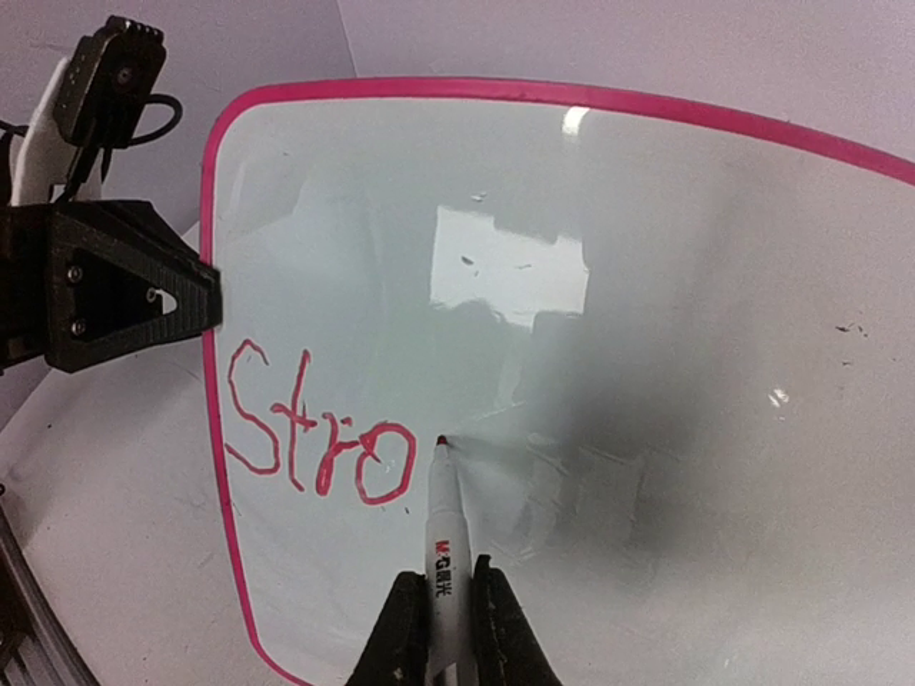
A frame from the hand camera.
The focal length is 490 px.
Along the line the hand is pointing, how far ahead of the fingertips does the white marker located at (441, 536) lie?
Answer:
0.6 centimetres ahead.
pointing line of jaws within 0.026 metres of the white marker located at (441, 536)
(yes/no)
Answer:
yes
